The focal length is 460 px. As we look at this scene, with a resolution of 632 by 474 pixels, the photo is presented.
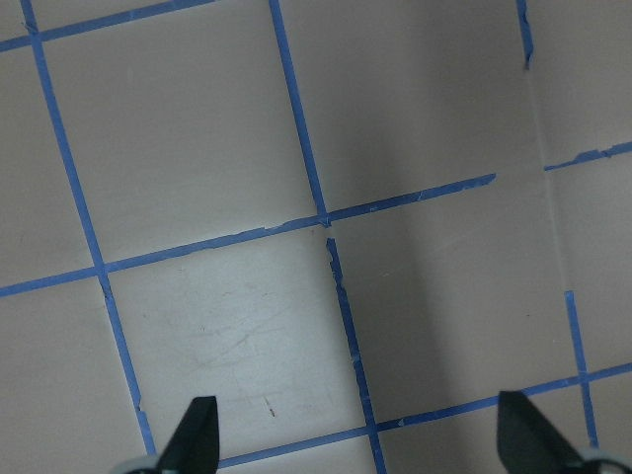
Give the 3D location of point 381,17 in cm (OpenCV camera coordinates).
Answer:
(5.7, -21.8, 45.7)

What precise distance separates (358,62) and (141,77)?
21.7 centimetres

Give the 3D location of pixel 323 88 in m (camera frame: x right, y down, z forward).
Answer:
(0.000, -0.150, 0.465)

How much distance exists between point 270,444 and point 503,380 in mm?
269

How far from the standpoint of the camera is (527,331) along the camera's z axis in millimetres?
506

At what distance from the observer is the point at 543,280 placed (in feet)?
1.638

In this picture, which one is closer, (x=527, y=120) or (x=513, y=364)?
(x=527, y=120)

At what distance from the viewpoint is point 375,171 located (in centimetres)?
47.9

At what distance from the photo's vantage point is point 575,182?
19.14 inches

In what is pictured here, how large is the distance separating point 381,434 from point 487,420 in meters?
0.120

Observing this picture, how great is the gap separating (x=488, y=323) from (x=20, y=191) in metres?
0.511

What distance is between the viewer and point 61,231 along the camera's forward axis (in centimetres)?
47.7

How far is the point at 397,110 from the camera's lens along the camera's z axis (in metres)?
0.471

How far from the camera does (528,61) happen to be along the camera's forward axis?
0.467 metres

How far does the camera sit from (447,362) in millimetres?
508

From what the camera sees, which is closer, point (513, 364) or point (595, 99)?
point (595, 99)

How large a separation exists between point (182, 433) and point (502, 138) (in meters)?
0.444

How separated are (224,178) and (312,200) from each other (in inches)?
3.67

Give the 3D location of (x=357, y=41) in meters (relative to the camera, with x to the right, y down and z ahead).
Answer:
(0.034, -0.194, 0.460)

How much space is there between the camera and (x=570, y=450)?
112mm
